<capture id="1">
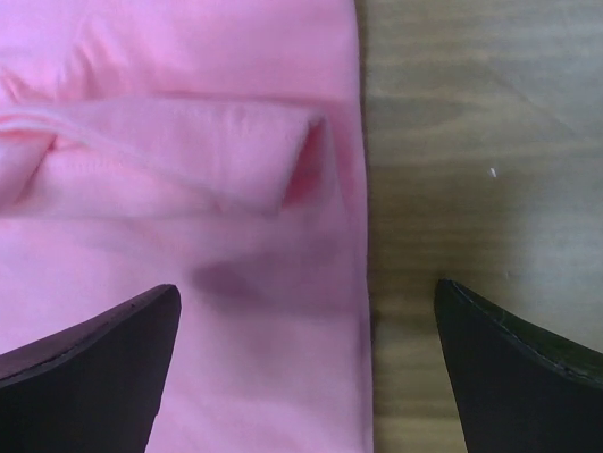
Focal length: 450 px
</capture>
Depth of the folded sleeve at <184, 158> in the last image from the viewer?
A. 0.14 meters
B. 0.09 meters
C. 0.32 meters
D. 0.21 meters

A. 0.14 meters

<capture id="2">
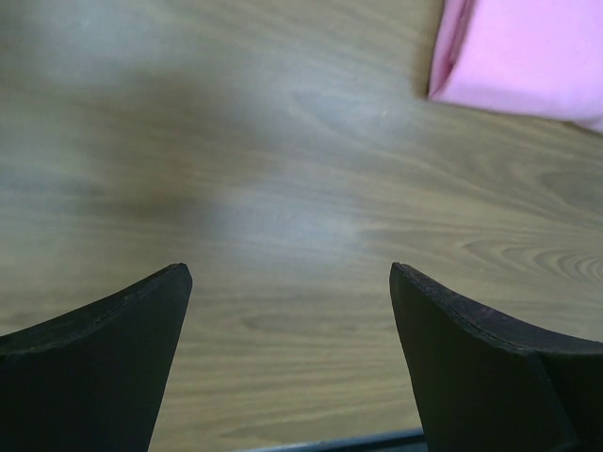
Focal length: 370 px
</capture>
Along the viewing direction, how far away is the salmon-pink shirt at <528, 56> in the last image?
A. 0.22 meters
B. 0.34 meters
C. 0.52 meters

A. 0.22 meters

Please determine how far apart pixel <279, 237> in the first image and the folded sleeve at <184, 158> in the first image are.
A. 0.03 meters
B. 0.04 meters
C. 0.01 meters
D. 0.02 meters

B. 0.04 meters

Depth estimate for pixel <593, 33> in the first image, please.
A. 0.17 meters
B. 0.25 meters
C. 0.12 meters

C. 0.12 meters

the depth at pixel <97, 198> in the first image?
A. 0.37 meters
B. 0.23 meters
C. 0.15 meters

C. 0.15 meters

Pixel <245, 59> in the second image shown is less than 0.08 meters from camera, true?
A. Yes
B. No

B. No

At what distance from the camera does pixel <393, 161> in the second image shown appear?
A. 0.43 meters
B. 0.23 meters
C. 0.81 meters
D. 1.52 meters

B. 0.23 meters

